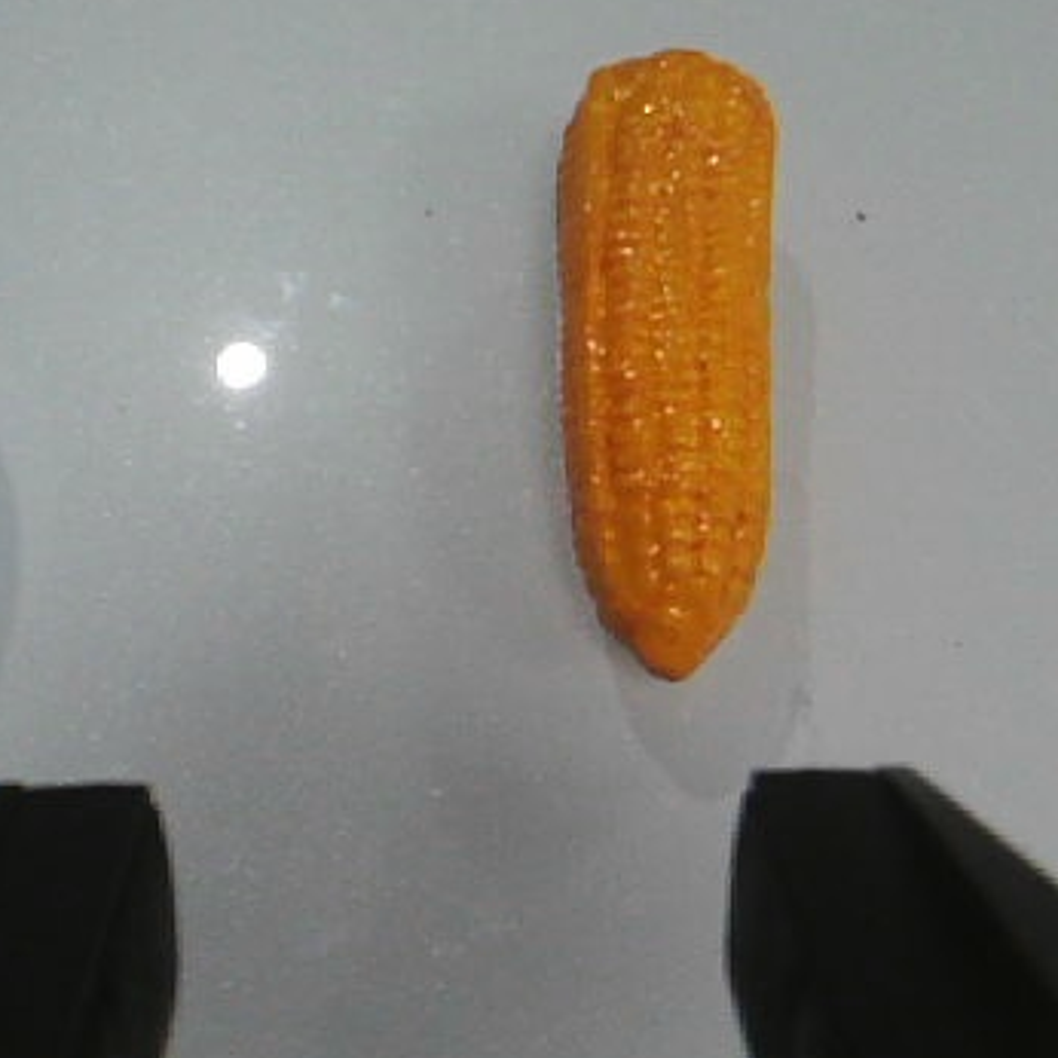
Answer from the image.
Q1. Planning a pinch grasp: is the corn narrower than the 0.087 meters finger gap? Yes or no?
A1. Yes.

